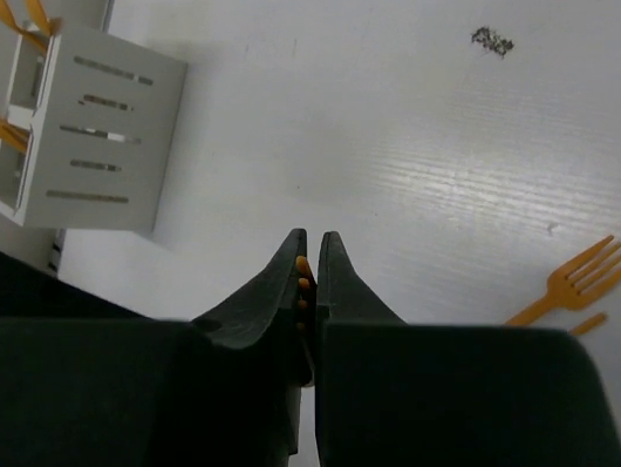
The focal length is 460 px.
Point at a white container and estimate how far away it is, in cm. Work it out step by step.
Location: (95, 102)
Edge pixels: (67, 227), (106, 34)
Size in pixels = sqrt((106 - 67)^2 + (227 - 34)^2) = 197 px
Physical size: about 18.6 cm
Depth = focal length * physical size / size in pixels = 460 * 18.6 / 197 = 43.4 cm
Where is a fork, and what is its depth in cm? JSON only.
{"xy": [585, 278], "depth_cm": 24.2}
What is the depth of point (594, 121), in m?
0.249
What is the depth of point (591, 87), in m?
0.252
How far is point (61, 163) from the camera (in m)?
0.417
